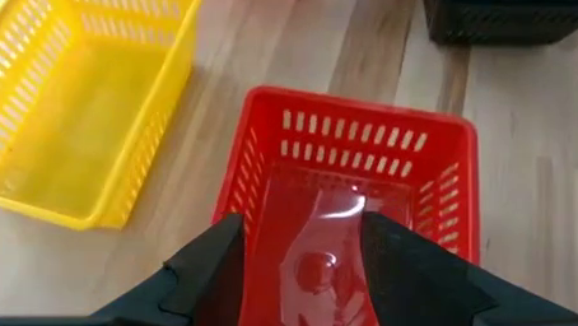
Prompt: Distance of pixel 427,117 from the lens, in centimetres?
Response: 20.8 cm

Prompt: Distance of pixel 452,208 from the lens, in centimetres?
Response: 20.5 cm

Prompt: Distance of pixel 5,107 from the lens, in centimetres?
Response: 24.8 cm

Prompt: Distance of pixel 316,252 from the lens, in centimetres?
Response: 23.6 cm

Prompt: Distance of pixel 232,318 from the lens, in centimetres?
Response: 8.4 cm

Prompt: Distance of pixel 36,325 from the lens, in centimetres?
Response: 3.4 cm

